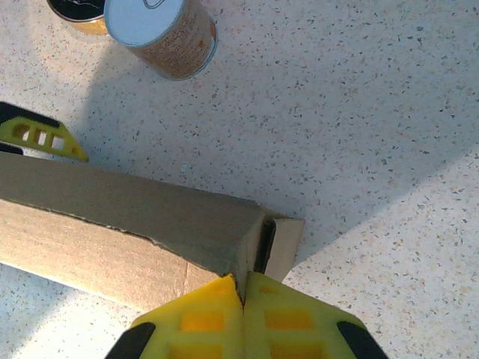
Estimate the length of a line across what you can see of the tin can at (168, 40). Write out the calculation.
Real span ≈ 8.7 cm
Opposite edges: (115, 40), (216, 40)
Span in the image = 216 − 115 = 101 px
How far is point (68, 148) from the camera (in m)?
0.226
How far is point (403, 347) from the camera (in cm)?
19.9
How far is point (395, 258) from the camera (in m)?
0.207
